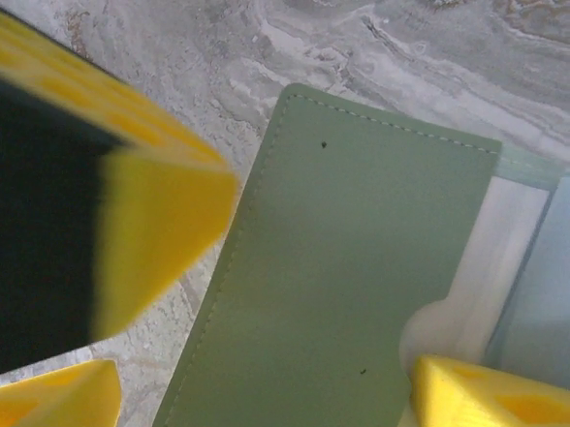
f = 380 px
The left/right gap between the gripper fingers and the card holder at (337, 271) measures 20 millimetres to the right.
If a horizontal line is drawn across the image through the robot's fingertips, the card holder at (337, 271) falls above it.
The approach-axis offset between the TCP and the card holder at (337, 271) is 18 millimetres.
